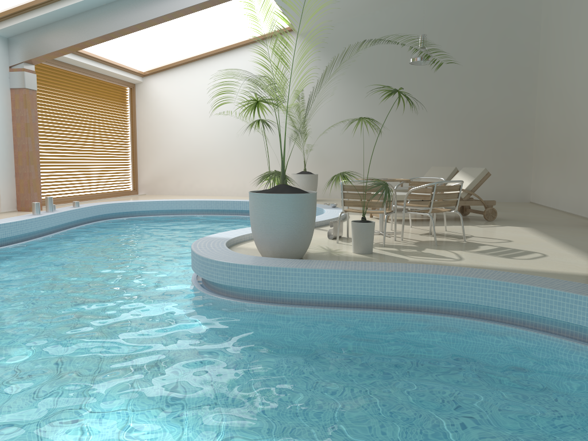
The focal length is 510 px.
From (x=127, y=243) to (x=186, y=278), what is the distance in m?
2.52

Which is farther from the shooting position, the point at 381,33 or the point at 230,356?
the point at 381,33

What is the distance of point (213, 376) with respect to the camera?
2.83 meters

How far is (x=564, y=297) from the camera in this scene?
3.43 meters

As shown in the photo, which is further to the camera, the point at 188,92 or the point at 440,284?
the point at 188,92

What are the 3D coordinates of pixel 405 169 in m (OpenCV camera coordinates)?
(2.78, -1.29, 12.75)

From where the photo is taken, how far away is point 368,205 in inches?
229

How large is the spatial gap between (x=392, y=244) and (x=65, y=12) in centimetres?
674

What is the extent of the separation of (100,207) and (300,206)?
656cm

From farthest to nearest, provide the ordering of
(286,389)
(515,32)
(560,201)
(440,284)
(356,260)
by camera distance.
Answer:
(515,32)
(560,201)
(356,260)
(440,284)
(286,389)

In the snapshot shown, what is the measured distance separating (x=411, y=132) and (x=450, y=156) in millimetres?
1122

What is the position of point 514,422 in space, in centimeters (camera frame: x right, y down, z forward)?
(102, 93, 235)

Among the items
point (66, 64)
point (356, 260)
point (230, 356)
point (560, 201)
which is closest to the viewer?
point (230, 356)

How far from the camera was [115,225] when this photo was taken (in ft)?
30.9

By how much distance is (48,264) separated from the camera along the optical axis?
19.2 ft

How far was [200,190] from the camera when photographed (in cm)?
1383

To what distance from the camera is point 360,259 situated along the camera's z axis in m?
4.94

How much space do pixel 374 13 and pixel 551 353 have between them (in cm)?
1099

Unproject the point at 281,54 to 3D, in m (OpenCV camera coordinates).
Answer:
(-0.11, -1.45, 4.46)

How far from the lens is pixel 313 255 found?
5.13 m

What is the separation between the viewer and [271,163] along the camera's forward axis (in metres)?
13.4

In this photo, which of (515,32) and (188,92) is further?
(188,92)

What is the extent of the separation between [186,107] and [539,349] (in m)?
11.9
